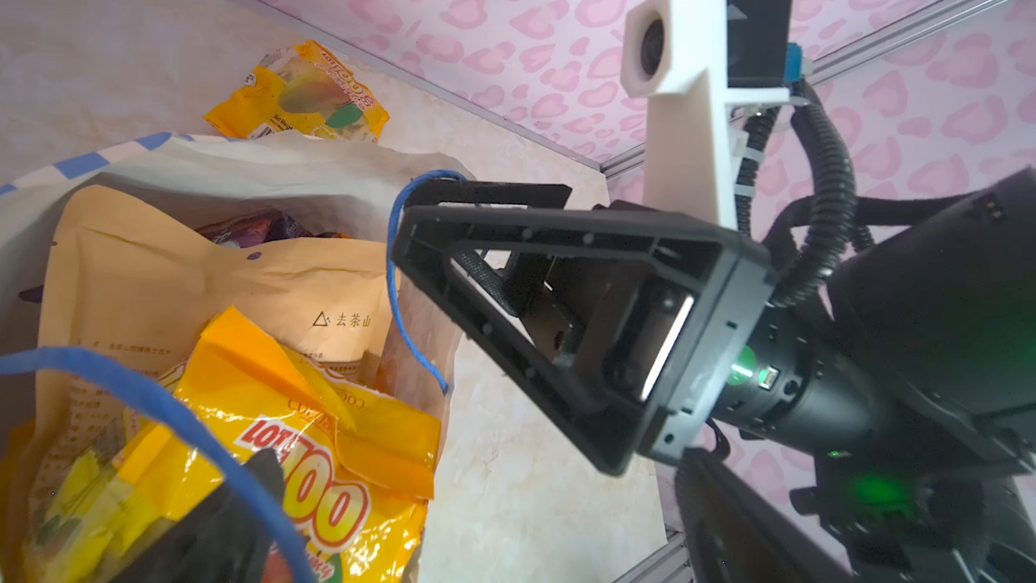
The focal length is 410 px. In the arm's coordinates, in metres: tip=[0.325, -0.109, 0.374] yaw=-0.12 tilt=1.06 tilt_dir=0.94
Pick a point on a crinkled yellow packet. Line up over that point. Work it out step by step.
Crinkled yellow packet: at (319, 480)
Where the gripper would land: (291, 452)
Offset right in the image ≈ 0.011 m
Offset up in the image ≈ -0.011 m
Image right, in the arm's axes = (cos(yaw), sin(yaw)) = (cos(-0.12), sin(-0.12)) = (0.993, -0.120)
Image up, in the arm's axes = (-sin(yaw), cos(yaw)) = (0.120, 0.993)
Move = offset right · image right + offset up · image up = 0.011 · (0.993, -0.120) + (-0.011) · (0.120, 0.993) = (0.010, -0.012) m
Target = tip + move = (0.325, -0.109) + (0.010, -0.012) = (0.335, -0.121) m
Length of the move = √(0.010² + (-0.012)²) = 0.016 m
Already lined up (within 0.02 m)? 0.016 < 0.02, so yes
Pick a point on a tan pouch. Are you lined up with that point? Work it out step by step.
Tan pouch: at (160, 277)
Where the gripper would land: (291, 452)
Offset right in the image ≈ -0.058 m
Offset up in the image ≈ 0.074 m
Image right, in the arm's axes = (cos(yaw), sin(yaw)) = (cos(-0.12), sin(-0.12)) = (0.993, -0.120)
Image up, in the arm's axes = (-sin(yaw), cos(yaw)) = (0.120, 0.993)
Move = offset right · image right + offset up · image up = -0.058 · (0.993, -0.120) + 0.074 · (0.120, 0.993) = (-0.049, 0.080) m
Target = tip + move = (0.325, -0.109) + (-0.049, 0.080) = (0.276, -0.029) m
Length of the move = √((-0.049)² + 0.080²) = 0.094 m
Lined up (within 0.02 m)? 0.094 ≥ 0.02, so no
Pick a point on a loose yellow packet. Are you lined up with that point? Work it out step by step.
Loose yellow packet: at (298, 94)
Where the gripper would land: (291, 452)
Offset right in the image ≈ 0.018 m
Offset up in the image ≈ 0.306 m
Image right, in the arm's axes = (cos(yaw), sin(yaw)) = (cos(-0.12), sin(-0.12)) = (0.993, -0.120)
Image up, in the arm's axes = (-sin(yaw), cos(yaw)) = (0.120, 0.993)
Move = offset right · image right + offset up · image up = 0.018 · (0.993, -0.120) + 0.306 · (0.120, 0.993) = (0.055, 0.302) m
Target = tip + move = (0.325, -0.109) + (0.055, 0.302) = (0.380, 0.193) m
Length of the move = √(0.055² + 0.302²) = 0.307 m
Lined up (within 0.02 m)? 0.307 ≥ 0.02, so no
